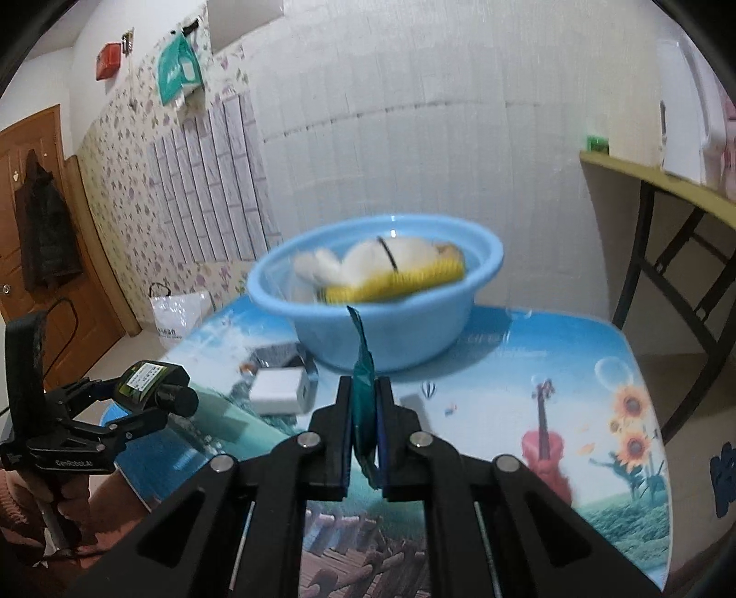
Of point x=269, y=235 and point x=448, y=140, the one nearer the lens is point x=448, y=140.
From the lens, point x=255, y=130 is about 27 inches away.
The camera sees point x=228, y=311 at a depth of 17 inches.
A string stretched from point x=255, y=130 to point x=448, y=140 would measure 22 inches.
